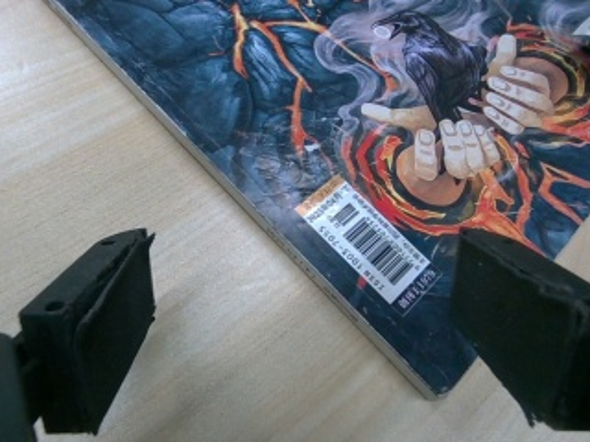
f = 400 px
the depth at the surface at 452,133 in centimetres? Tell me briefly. I'd estimate 15.0 centimeters.
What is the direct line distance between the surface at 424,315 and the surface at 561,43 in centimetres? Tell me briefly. approx 14.5 centimeters
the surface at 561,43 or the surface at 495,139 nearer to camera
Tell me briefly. The surface at 495,139.
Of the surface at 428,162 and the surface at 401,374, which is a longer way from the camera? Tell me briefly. The surface at 428,162 is deeper.
